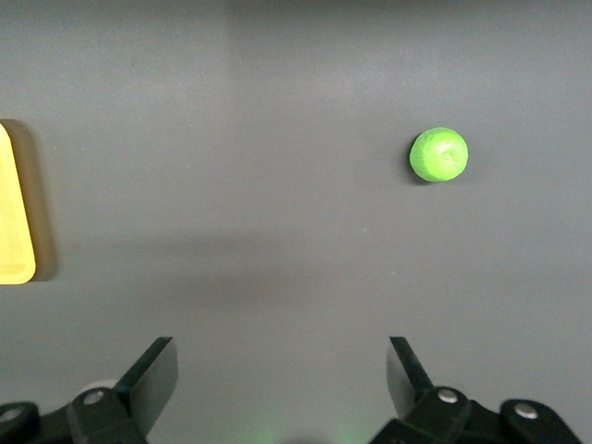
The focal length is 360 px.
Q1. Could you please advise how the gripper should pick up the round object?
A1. Close the jaws gently around both sides of it so that it doesn't roll away.

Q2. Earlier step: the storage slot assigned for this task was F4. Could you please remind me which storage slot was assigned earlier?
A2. Slot F4

Q3. Say the depth of the apple at pixel (438, 154). Answer in millimetres.
A3. 466 millimeters

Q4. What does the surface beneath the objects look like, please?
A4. Plain, smooth and grey

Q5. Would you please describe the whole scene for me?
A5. A small, round, bright green object sits toward the upper right of a plain grey surface, and part of a yellow object with rounded corners shows at the left edge. The two black jaws of a gripper reach in from the bottom of the view.

